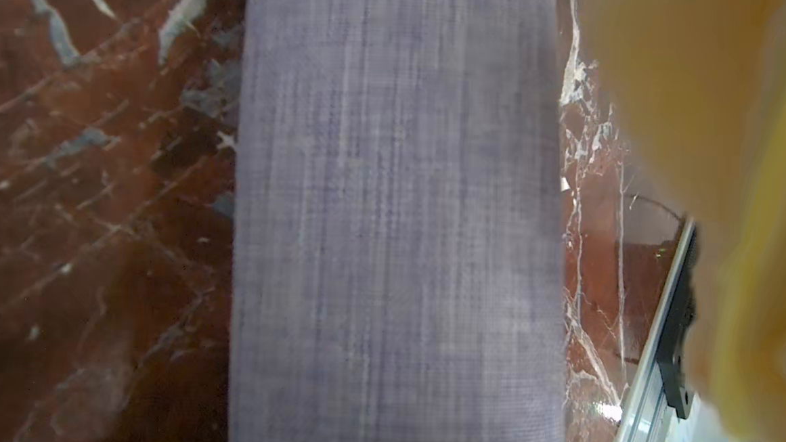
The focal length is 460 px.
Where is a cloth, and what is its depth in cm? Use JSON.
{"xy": [399, 319], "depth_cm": 6.9}
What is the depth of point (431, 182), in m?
0.072
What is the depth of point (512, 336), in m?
0.072
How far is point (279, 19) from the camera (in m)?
0.078
